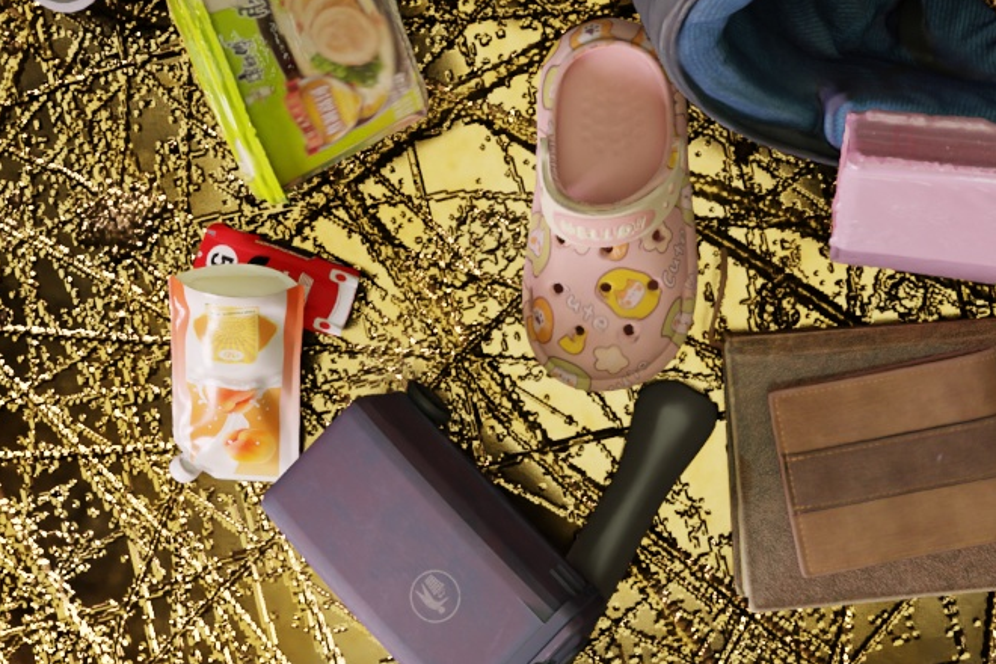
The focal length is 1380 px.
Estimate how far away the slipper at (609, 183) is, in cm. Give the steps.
Edges: (630, 20), (602, 392)
Real size across the line of sight ≈ 19.2 cm
Size in pixels = √((630 − 602)² + (392 − 20)²) = 373 px
Distance = focal length × real size ÷ size in pixels = 1380 × 19.2 ÷ 373 = 71.0 cm
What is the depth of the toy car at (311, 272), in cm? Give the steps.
Edges: (197, 253), (352, 307)
Real size across the line of sight ≈ 8.8 cm
Size in pixels = √((352 − 197)² + (307 − 253)²) = 164 px
Distance = focal length × real size ÷ size in pixels = 1380 × 8.8 ÷ 164 = 74.0 cm
